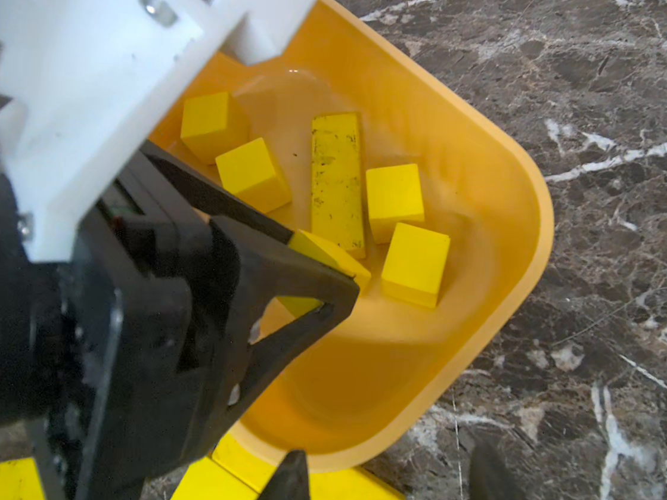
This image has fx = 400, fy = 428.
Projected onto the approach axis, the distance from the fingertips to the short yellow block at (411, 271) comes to 10.9 cm.
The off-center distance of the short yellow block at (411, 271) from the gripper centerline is 1.1 cm to the right.
